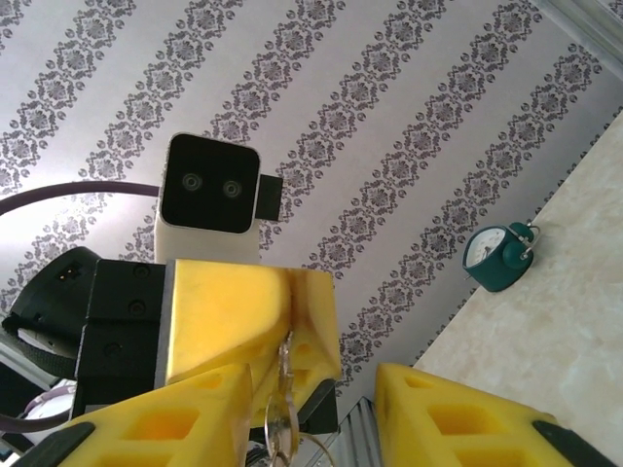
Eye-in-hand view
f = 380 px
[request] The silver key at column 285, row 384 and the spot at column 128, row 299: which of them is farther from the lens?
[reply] That's the spot at column 128, row 299.
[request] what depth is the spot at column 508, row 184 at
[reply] I'd say 66.0 cm.
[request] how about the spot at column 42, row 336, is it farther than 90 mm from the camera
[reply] yes
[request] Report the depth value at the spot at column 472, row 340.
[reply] Close to 53.2 cm.
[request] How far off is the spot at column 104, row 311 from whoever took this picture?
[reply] Approximately 14.2 cm.
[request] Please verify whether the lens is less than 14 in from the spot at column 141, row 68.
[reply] no
